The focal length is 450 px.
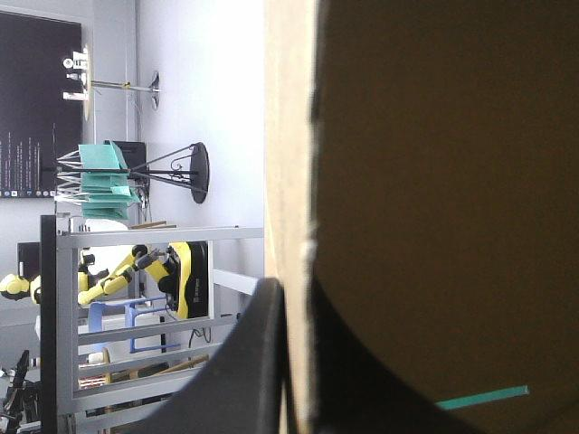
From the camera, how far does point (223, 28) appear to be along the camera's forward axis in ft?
8.787

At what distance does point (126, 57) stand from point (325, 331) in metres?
4.754

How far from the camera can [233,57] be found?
2562 millimetres

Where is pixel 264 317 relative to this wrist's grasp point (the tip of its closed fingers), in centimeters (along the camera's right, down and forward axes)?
(-0.6, -0.6, -2.7)

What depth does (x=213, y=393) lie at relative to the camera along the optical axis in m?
0.068

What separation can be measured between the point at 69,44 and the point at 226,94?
2.456 m

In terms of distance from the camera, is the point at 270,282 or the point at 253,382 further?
the point at 270,282

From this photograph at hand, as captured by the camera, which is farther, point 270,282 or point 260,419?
point 270,282

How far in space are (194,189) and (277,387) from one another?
292.8cm

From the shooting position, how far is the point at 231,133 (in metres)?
2.582

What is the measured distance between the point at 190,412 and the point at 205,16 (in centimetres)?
311.5

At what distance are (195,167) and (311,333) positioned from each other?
3.013 meters

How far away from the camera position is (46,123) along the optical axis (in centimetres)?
412.1

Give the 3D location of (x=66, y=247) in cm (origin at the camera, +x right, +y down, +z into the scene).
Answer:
(-58.9, 14.1, 121.0)

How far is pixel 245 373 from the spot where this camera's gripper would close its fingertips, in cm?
4.7

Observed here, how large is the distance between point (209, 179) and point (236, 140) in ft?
1.412

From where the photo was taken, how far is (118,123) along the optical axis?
13.899 ft

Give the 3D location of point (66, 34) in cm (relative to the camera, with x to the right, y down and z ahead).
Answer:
(-205.4, -150.0, 422.9)

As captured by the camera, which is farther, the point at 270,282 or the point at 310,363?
the point at 270,282

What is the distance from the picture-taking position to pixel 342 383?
0.231ft

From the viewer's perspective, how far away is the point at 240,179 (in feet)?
8.147

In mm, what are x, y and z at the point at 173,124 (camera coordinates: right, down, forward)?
(-867, -542, 3440)

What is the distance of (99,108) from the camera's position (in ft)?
13.691
